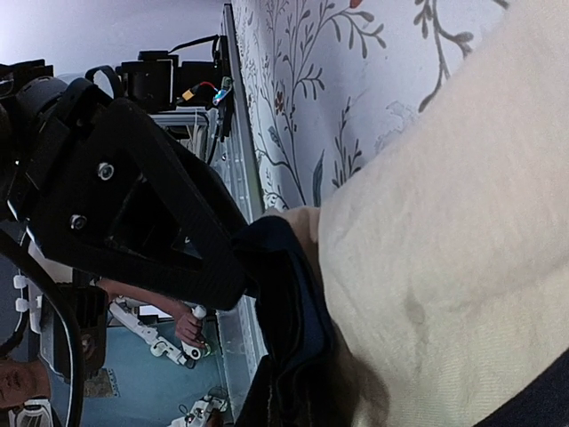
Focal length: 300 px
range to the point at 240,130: 0.315 m
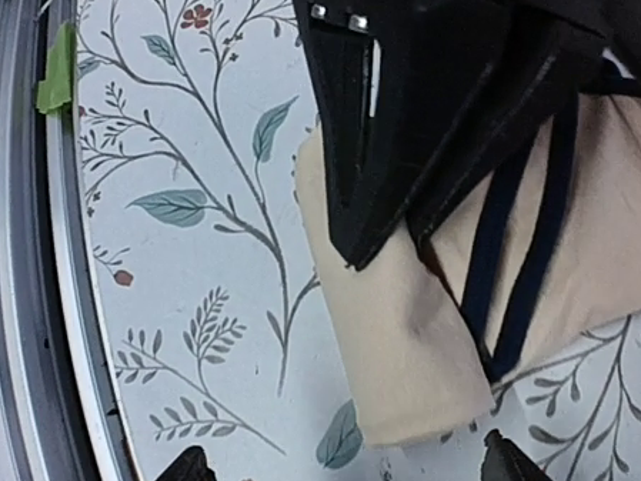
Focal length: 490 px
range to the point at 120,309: 0.167 m
